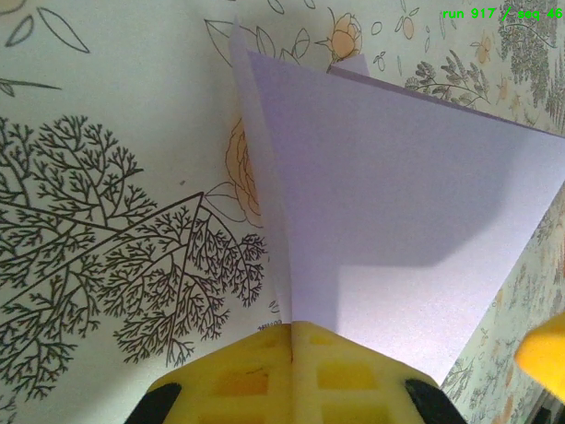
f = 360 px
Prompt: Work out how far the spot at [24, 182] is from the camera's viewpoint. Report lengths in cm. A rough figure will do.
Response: Close to 7 centimetres.

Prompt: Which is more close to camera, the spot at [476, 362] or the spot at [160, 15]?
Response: Looks like the spot at [160, 15].

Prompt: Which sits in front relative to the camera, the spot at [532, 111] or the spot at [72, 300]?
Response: The spot at [72, 300], it seems.

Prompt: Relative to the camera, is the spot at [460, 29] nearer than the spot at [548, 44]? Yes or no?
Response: Yes.

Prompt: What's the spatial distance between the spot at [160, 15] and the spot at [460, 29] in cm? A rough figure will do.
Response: I get 18 centimetres.

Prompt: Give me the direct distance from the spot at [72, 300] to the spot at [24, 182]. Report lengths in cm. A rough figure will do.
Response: Approximately 3 centimetres.

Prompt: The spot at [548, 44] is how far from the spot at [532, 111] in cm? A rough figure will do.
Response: ~7 centimetres

